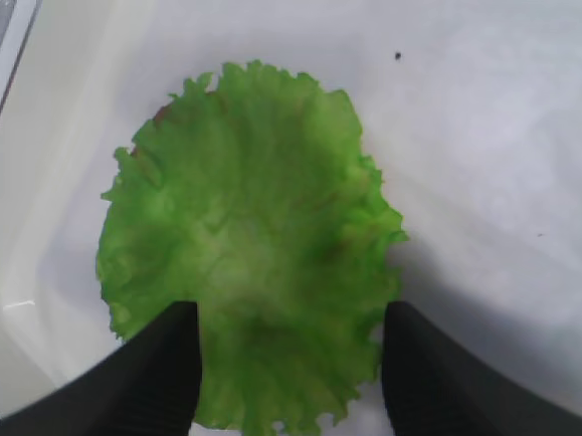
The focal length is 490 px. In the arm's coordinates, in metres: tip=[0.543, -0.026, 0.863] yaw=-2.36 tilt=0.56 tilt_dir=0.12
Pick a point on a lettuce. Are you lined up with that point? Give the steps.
Lettuce: pixel (248, 211)
Going straight down, the gripper lands at: (328, 309)
Offset right in the image ≈ -0.028 m
Offset up in the image ≈ 0.028 m
Image right, in the arm's axes = (cos(yaw), sin(yaw)) = (cos(-2.36), sin(-2.36)) = (-0.710, -0.704)
Image up, in the arm's axes = (-sin(yaw), cos(yaw)) = (0.704, -0.710)
Move = offset right × image right + offset up × image up = -0.028 × (-0.710, -0.704) + 0.028 × (0.704, -0.710) = (0.040, 0.000) m
New position = tip + move = (0.543, -0.026) + (0.040, 0.000) = (0.583, -0.026) m
Distance to move = √(0.040² + 0.000²) = 0.040 m
Lined up (within 0.02 m)? 0.040 ≥ 0.02, so no
